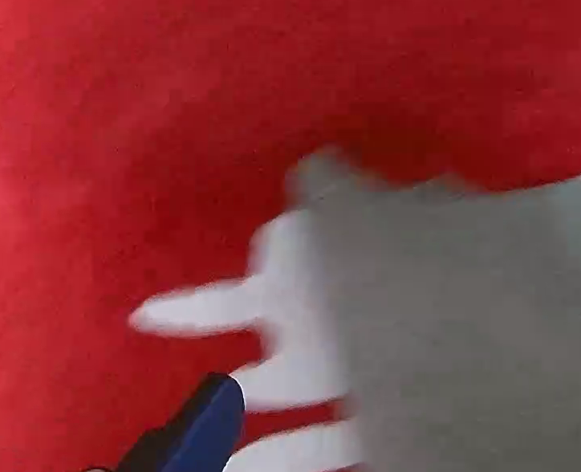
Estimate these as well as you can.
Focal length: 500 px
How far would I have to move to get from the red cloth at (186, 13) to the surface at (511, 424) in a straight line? 22.2 cm
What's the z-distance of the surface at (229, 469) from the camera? 21.6 cm
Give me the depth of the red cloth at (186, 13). 18.3 cm
